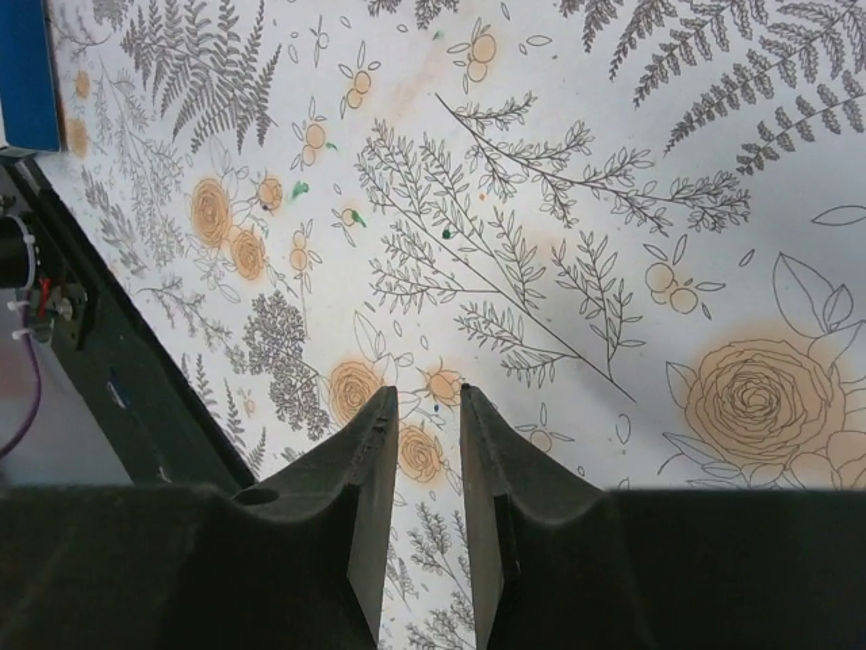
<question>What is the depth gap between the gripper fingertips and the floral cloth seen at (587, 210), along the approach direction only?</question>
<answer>about 2.7 inches</answer>
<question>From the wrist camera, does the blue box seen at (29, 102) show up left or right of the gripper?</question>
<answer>left</answer>
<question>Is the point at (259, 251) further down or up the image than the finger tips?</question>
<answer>up</answer>
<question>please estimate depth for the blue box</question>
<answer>about 15.4 inches</answer>
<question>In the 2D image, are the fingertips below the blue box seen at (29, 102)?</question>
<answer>yes</answer>
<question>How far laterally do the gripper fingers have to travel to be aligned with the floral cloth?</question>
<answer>2.1 inches right</answer>
